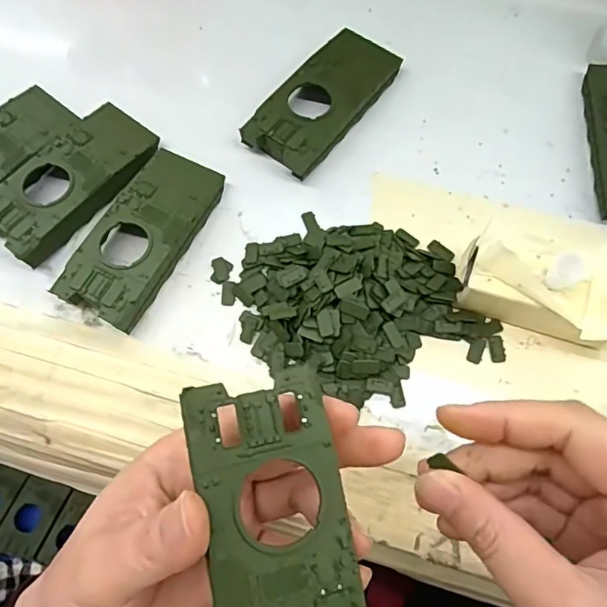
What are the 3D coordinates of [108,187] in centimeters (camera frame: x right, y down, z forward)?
(-11.1, -6.6, 29.8)

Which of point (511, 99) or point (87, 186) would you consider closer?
point (87, 186)

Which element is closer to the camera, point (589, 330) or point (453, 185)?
point (589, 330)

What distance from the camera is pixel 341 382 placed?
0.874ft

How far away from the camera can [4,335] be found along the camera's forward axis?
0.281m

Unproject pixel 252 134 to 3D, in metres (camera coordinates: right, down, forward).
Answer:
(-0.030, -0.099, 0.305)

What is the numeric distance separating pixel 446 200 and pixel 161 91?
0.324 meters

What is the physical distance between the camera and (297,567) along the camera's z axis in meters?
0.161

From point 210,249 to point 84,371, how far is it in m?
0.094

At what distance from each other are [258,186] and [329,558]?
0.699 feet

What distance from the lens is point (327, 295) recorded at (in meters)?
0.267

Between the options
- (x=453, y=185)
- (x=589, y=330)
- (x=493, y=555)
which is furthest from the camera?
(x=453, y=185)

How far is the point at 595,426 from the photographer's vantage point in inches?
6.47

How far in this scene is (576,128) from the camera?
316 millimetres

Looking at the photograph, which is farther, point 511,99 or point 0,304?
point 511,99

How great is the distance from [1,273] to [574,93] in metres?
0.360

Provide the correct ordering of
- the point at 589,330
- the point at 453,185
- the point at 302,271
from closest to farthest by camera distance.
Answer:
the point at 589,330, the point at 302,271, the point at 453,185

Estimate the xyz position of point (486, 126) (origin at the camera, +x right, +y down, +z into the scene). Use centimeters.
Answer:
(11.2, -10.9, 32.0)

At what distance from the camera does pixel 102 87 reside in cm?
48.7

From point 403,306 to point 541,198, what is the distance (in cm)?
11.1

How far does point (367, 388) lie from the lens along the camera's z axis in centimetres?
26.6

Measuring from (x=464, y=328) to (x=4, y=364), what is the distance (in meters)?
0.241

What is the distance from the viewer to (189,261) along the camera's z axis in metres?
0.298
